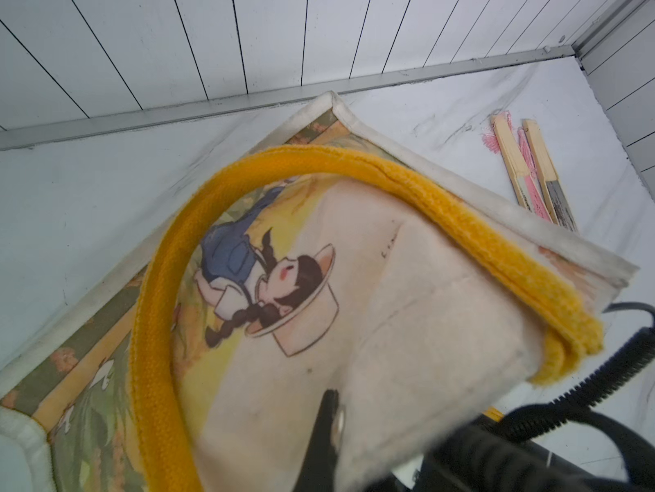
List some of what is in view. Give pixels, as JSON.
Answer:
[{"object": "cream tote bag", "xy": [423, 306]}]

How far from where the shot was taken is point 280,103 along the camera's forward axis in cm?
37.6

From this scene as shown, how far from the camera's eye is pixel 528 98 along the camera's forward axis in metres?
0.451

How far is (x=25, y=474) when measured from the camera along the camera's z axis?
245 mm

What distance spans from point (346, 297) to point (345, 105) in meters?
0.335

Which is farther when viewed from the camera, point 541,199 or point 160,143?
point 541,199

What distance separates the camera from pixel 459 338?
0.077 meters

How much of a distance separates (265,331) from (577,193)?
52.9 cm

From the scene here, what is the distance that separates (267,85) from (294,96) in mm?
37

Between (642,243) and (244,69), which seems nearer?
(244,69)

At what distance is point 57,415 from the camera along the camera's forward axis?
0.254 meters

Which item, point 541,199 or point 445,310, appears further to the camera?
point 541,199

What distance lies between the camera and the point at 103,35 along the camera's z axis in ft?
0.888

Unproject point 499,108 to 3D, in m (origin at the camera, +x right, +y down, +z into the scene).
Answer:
(0.279, -0.209, 0.434)

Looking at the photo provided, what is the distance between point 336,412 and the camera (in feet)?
0.251

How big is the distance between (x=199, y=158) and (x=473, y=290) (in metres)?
0.338

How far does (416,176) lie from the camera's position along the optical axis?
0.336 feet

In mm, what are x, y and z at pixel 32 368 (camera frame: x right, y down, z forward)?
(-265, 103, 262)
